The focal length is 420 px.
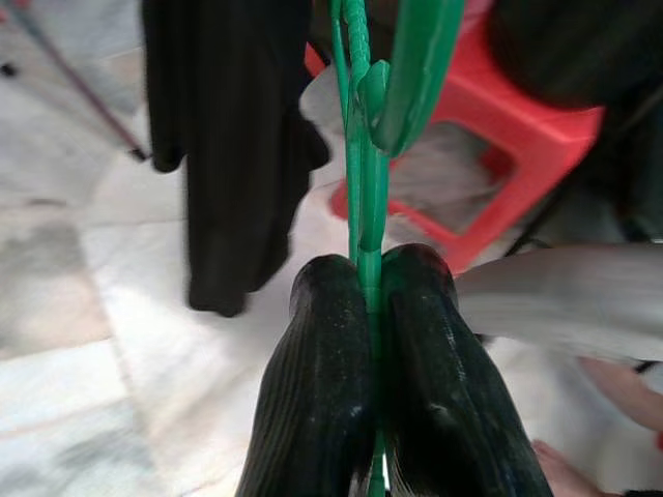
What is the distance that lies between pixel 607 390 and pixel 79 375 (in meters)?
0.928

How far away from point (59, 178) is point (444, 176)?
845mm

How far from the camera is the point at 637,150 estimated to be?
0.732 metres

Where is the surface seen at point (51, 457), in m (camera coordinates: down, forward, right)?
(0.338, 0.672, -0.464)

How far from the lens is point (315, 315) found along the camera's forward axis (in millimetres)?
68

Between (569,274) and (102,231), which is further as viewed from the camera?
(102,231)

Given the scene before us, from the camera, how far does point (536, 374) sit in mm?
910

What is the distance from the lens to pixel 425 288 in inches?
2.90

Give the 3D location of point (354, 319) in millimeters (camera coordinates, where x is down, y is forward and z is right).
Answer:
(12, 68, 3)

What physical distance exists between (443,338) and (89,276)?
87.6cm

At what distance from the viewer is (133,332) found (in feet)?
2.523

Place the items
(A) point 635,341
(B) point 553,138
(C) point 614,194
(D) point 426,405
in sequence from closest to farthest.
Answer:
1. (D) point 426,405
2. (A) point 635,341
3. (B) point 553,138
4. (C) point 614,194

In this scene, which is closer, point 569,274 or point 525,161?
point 569,274

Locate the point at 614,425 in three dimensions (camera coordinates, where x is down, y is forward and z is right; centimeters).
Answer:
(38.5, 91.0, 59.4)

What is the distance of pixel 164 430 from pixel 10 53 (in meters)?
0.860

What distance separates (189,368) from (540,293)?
0.617 m

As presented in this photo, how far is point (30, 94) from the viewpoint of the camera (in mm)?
884

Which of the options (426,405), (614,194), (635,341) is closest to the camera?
(426,405)

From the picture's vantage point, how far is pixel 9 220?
799mm

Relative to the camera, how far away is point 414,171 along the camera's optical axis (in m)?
1.020

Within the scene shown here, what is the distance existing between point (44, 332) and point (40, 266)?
0.128m

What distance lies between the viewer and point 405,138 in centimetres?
6.6
